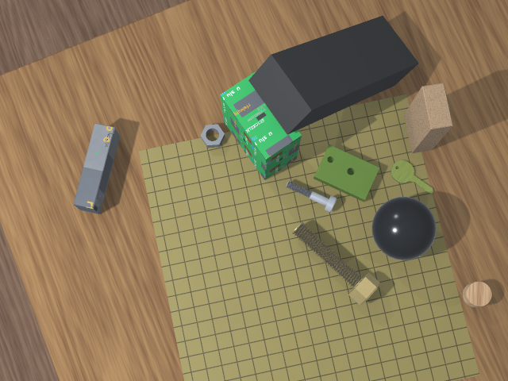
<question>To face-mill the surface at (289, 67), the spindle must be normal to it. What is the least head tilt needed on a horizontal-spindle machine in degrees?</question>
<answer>53°</answer>
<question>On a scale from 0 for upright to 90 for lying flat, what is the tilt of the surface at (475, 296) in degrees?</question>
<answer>90°</answer>
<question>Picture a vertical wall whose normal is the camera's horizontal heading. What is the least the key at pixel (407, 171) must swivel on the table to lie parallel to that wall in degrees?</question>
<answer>45°</answer>
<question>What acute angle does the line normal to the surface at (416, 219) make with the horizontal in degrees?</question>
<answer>74°</answer>
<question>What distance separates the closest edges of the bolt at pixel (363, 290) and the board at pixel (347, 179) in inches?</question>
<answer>2 in</answer>
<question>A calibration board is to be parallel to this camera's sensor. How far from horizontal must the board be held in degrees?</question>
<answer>10°</answer>
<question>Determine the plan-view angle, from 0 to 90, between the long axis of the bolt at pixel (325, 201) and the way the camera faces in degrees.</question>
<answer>64°</answer>
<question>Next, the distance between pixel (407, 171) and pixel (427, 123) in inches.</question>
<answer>4 in</answer>
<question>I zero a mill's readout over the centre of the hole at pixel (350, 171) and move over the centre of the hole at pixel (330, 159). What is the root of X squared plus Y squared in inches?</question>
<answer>1 in</answer>
